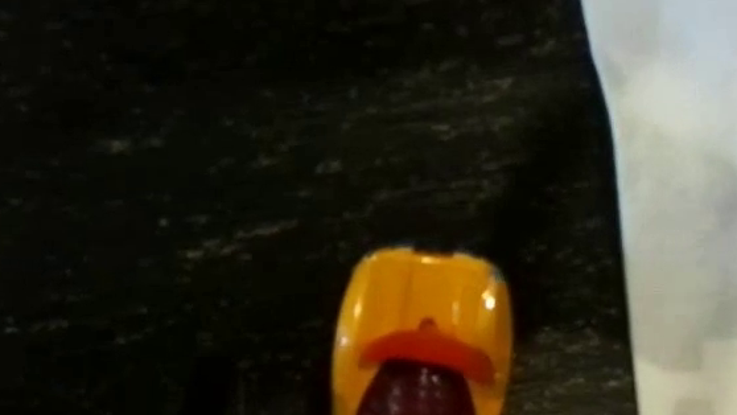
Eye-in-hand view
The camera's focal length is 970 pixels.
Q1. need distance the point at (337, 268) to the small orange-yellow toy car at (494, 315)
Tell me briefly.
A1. 3.1cm

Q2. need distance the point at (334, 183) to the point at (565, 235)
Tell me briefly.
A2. 4.4cm

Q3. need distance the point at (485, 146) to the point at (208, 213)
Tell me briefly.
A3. 5.3cm

